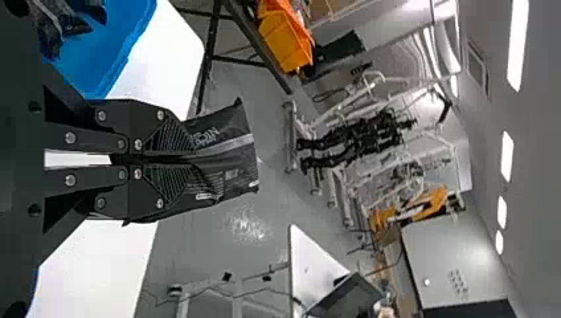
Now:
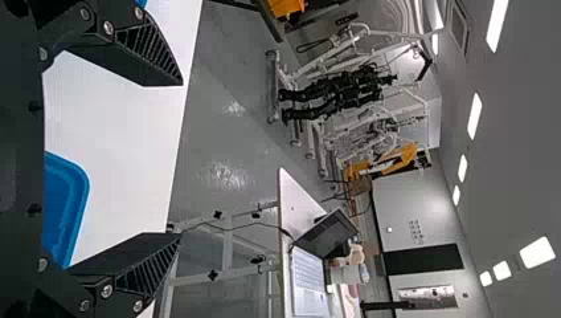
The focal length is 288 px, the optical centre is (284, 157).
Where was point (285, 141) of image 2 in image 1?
[305, 190]
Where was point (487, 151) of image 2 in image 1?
[527, 193]
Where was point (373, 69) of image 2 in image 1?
[391, 115]
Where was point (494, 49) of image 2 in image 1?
[517, 88]
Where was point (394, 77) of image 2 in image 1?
[414, 121]
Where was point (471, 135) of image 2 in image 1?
[506, 176]
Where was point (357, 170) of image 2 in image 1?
[385, 217]
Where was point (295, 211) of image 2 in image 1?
[310, 273]
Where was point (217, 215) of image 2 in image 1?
[226, 277]
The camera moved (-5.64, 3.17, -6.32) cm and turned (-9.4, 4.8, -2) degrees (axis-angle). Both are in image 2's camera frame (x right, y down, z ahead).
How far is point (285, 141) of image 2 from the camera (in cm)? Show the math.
Match in image 1: (305, 190)
Lens distortion: small
Corrected for the turn = (305, 190) rotated by (9.4, -4.8, 2) degrees = (280, 143)
Disparity in x = 280 − 285 = -5 px, too small to triangulate
Estimated depth ≈ 344.3 cm
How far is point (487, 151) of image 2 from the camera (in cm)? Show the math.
Match in image 1: (527, 193)
Lens distortion: small
Corrected for the turn = (527, 193) rotated by (9.4, -4.8, 2) degrees = (486, 152)
Disparity in x = 486 − 487 = -1 px, too small to triangulate
Estimated depth ≈ 493.5 cm
